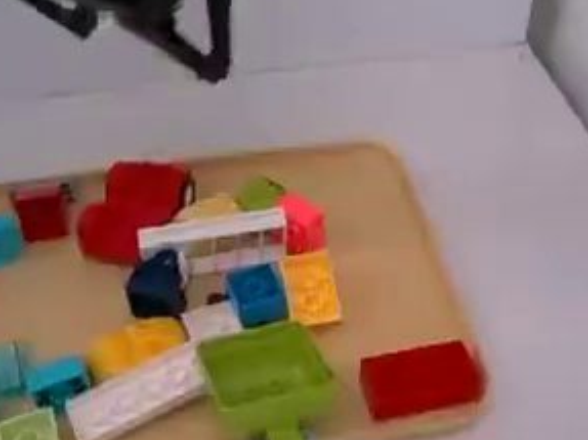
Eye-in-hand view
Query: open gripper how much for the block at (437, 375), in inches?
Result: 1.4 inches
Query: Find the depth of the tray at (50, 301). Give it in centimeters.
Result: 53.7 centimeters
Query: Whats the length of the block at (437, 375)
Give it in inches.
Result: 2.7 inches
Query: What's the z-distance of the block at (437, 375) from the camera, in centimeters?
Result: 46.4 centimeters
